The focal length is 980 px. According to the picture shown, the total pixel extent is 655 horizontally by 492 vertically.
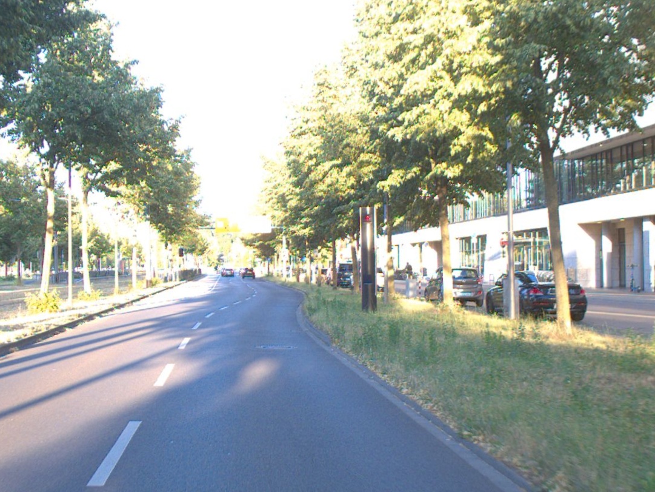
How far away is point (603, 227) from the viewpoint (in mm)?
55339

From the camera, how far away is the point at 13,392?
1226 centimetres

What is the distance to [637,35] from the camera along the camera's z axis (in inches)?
711

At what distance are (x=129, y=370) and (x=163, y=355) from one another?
9.26 ft

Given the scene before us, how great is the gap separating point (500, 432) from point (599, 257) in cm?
4959

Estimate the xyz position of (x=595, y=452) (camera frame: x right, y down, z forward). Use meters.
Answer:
(1.89, 1.39, 7.07)

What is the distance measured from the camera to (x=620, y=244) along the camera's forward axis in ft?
184

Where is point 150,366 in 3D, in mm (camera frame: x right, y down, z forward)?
(-2901, 1886, 15872)

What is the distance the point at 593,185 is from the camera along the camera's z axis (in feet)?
177

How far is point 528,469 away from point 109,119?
2193 centimetres

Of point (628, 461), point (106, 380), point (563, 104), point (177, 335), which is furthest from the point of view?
point (177, 335)

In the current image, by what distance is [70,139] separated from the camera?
2718cm

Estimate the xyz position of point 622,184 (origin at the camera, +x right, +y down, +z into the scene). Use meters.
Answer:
(14.68, -2.89, 50.18)

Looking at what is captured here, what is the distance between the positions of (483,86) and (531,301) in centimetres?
1205

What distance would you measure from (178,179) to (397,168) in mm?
33970

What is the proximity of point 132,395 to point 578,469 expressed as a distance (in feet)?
22.3

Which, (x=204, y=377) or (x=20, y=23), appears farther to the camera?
(x=20, y=23)

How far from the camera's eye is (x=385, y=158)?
2754 cm

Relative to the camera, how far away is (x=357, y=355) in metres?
17.4

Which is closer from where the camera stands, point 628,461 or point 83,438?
point 628,461

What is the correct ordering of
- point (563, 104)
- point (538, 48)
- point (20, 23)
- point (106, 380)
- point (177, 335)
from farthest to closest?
point (177, 335), point (563, 104), point (538, 48), point (20, 23), point (106, 380)

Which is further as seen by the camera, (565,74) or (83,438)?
(565,74)

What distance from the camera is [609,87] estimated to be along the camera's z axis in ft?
58.0
